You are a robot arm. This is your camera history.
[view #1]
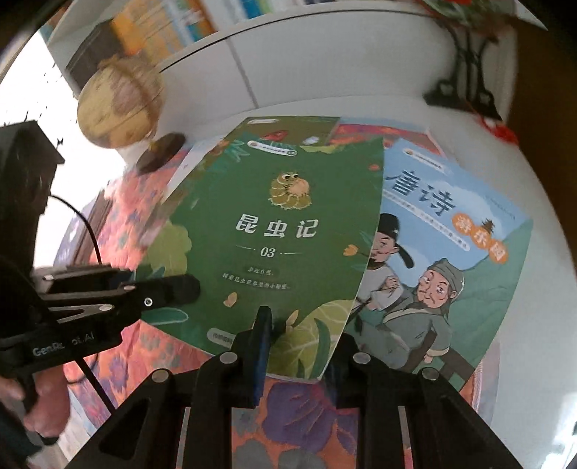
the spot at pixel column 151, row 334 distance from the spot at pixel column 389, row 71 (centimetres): 50
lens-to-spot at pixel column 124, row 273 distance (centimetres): 13
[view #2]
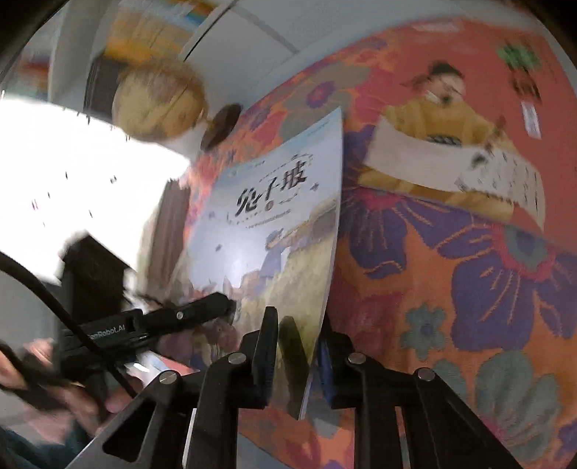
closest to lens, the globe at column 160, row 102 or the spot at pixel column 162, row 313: spot at pixel column 162, row 313
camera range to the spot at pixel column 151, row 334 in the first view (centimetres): 17
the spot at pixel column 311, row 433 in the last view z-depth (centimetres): 11
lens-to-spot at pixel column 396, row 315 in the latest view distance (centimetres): 10
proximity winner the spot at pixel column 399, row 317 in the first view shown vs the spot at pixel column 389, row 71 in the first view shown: spot at pixel column 399, row 317 in the first view shown
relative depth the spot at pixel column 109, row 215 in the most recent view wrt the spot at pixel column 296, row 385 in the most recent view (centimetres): 117
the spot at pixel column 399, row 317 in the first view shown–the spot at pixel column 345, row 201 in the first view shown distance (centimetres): 9
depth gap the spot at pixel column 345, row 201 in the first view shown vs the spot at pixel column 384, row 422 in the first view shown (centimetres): 12
